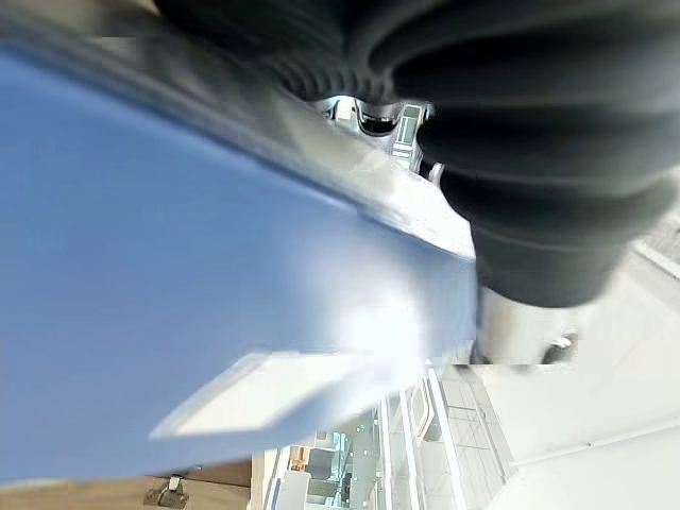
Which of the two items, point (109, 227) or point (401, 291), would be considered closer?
point (109, 227)

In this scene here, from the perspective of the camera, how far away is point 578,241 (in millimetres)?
92

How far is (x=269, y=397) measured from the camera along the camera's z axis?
0.396 ft

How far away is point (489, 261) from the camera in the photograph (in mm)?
112

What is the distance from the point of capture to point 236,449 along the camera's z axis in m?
0.14

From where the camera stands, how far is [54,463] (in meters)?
0.10

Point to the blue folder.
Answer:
[214,287]

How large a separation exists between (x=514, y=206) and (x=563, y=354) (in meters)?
0.09

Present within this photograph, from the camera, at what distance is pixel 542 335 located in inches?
4.97

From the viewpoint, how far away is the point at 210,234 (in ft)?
0.24

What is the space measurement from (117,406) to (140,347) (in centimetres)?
2.4

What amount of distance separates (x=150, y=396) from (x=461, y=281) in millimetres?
106

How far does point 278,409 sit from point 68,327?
0.07 m

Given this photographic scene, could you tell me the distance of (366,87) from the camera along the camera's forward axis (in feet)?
0.26

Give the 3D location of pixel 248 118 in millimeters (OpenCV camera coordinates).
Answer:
(-19, -30, 64)

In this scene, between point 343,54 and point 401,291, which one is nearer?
point 343,54

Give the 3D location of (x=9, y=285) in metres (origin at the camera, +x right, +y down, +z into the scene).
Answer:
(-0.068, 0.002, 0.066)

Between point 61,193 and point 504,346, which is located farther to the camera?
point 504,346
